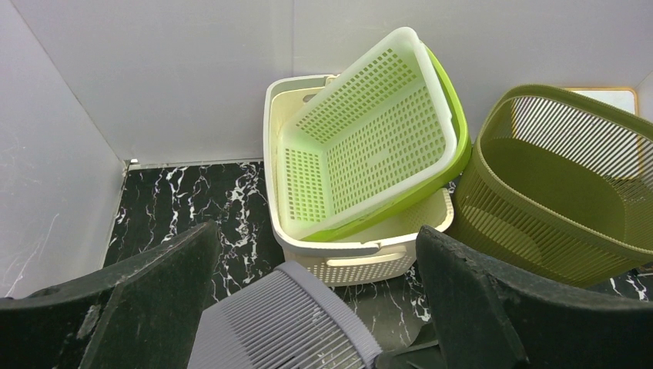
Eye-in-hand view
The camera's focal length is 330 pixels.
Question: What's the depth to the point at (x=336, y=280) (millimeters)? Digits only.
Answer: 559

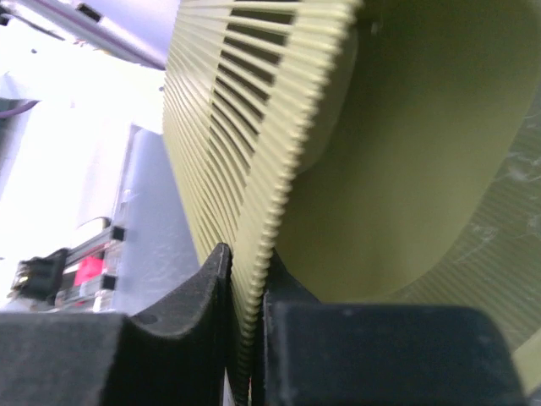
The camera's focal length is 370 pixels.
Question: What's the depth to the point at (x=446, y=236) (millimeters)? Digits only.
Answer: 307

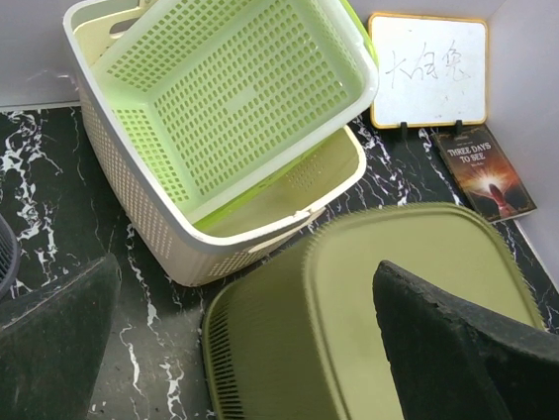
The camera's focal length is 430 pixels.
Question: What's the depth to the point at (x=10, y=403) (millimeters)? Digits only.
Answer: 76

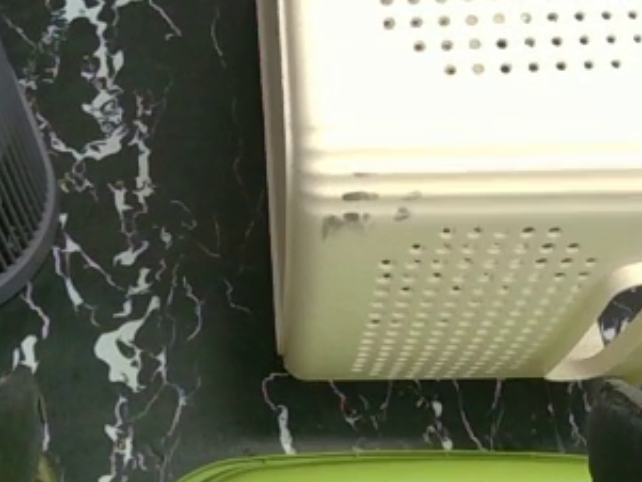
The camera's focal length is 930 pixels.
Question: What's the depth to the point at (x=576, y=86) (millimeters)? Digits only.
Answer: 331

